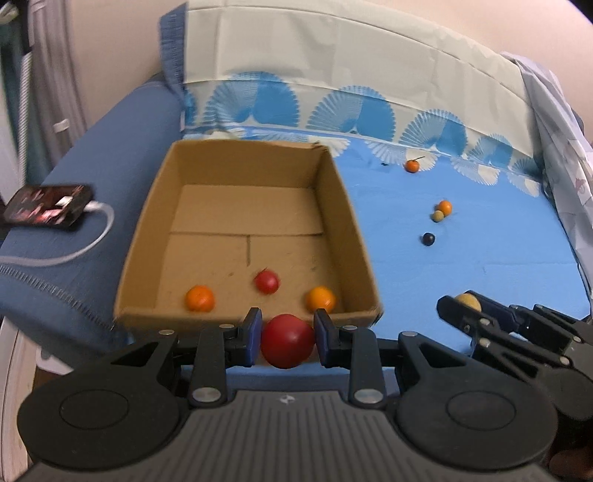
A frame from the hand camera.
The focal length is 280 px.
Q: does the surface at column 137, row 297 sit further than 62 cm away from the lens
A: nope
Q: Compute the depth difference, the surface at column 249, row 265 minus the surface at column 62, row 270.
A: The gap is 18.6 cm.
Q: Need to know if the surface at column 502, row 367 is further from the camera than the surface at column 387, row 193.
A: nope
